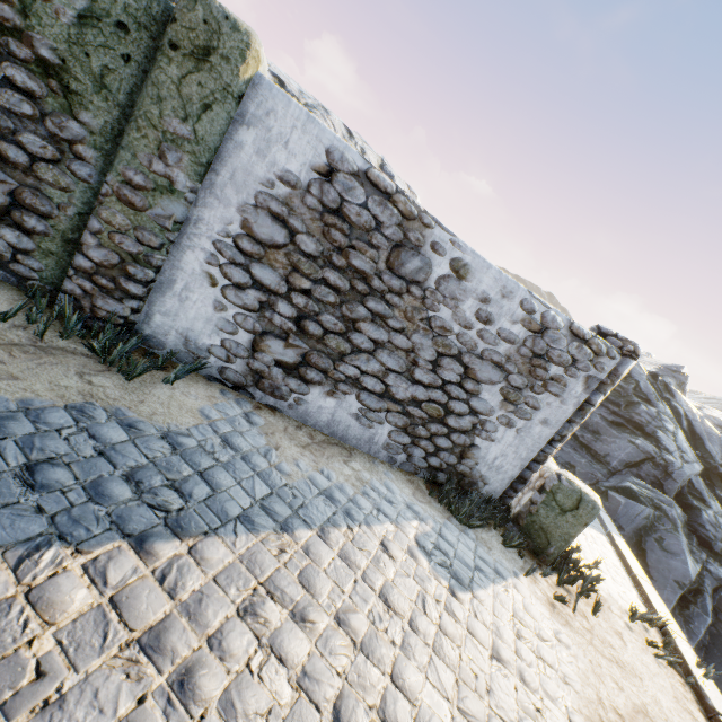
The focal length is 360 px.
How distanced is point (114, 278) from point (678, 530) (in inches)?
559

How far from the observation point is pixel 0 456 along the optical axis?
7.15 feet

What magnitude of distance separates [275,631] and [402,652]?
3.32 feet

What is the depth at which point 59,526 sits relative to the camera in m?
2.04

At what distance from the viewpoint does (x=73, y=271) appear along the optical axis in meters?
3.58

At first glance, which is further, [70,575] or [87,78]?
[87,78]

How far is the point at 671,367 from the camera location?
62.0 feet

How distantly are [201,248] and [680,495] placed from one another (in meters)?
15.0

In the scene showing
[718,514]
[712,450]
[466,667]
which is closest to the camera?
[466,667]

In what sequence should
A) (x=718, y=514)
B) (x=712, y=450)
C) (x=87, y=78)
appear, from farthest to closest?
(x=712, y=450), (x=718, y=514), (x=87, y=78)

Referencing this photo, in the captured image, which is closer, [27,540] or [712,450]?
[27,540]

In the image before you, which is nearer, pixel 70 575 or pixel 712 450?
pixel 70 575

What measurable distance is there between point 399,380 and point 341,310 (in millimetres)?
1194

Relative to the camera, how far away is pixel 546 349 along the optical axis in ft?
15.6

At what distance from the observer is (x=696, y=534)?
10.6m

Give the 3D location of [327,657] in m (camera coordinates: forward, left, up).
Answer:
(2.28, 0.21, -1.87)

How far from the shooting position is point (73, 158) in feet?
11.0

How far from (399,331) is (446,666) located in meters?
3.16

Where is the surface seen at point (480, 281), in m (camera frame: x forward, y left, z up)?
(4.32, -1.43, 0.95)

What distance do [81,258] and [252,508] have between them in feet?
9.62

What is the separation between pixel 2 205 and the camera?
3.42 meters

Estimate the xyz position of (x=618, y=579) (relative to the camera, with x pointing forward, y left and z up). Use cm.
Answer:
(640, -457, -387)

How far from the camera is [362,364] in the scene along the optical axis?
4.49 metres
